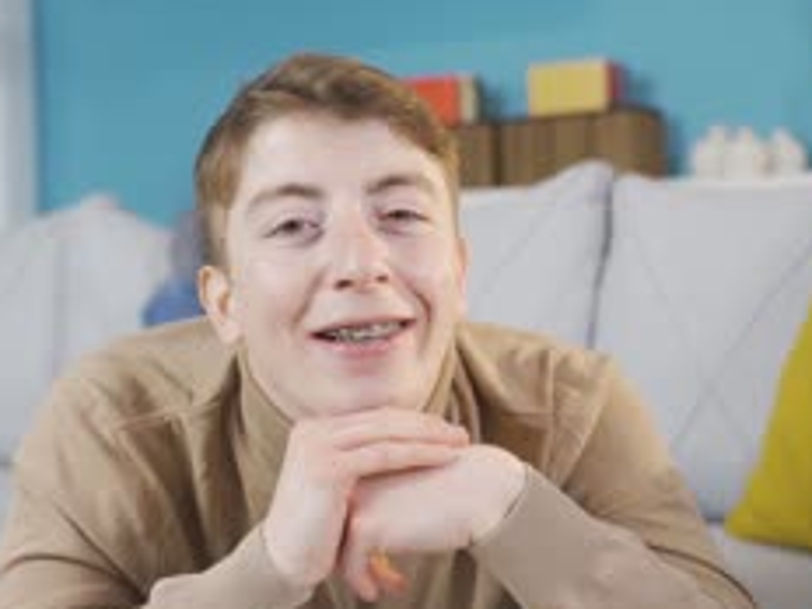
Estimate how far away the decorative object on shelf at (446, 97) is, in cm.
400.4
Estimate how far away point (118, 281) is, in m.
2.678
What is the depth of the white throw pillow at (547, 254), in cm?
201.6
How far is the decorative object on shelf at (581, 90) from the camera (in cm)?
384.9
